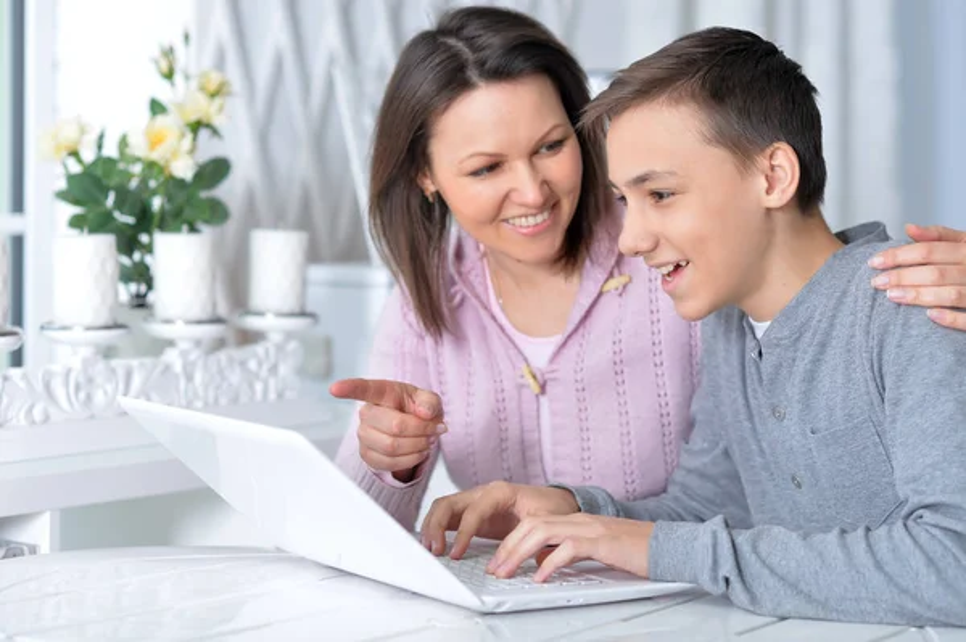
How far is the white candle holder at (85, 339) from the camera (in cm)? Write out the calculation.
Edge pixels: (41, 332), (129, 332)
True size ~ 10.0 cm
Size in pixels = 129 - 41 = 88 px
Focal length ~ 2150 px
Depth = focal length * true size / size in pixels = 2150 * 10.0 / 88 = 244.3 cm
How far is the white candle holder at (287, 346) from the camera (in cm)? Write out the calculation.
Edge pixels: (234, 324), (316, 324)
True size ~ 10.3 cm
Size in pixels = 316 - 234 = 82 px
Depth = focal length * true size / size in pixels = 2150 * 10.3 / 82 = 270.1 cm
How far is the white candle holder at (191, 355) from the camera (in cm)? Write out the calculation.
Edge pixels: (184, 320), (184, 405)
True size ~ 10.2 cm
Size in pixels = 405 - 320 = 85 px
Depth = focal length * true size / size in pixels = 2150 * 10.2 / 85 = 258.0 cm
